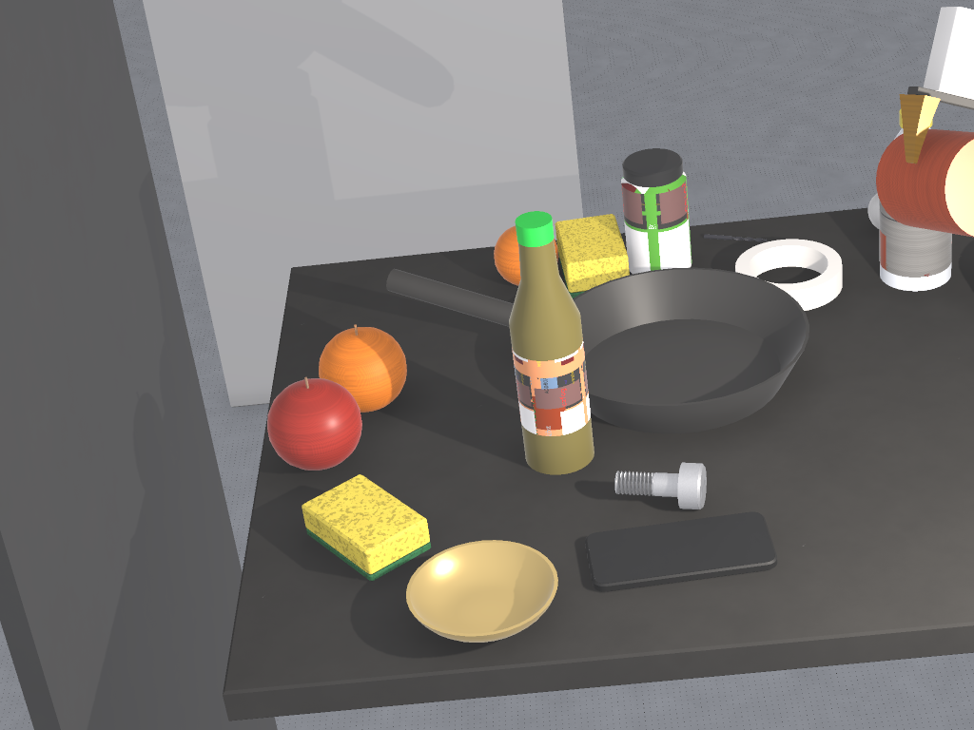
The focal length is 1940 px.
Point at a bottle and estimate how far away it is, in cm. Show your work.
Position in the image: (549, 356)
Endpoints: (511, 347), (582, 338)
Size in the image = √((582 - 511)² + (347 - 338)²) = 72 px
Physical size ≈ 5.9 cm
Depth = focal length · physical size / size in the image = 1940 · 5.9 / 72 = 159.0 cm
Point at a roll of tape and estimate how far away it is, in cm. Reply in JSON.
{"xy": [797, 258], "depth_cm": 190.9}
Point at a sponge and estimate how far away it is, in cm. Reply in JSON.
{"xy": [591, 252], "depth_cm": 190.5}
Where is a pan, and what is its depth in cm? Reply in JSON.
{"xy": [666, 343], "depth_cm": 181.2}
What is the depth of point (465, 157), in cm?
324.0
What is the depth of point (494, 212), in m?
3.295
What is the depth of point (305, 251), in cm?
333.1
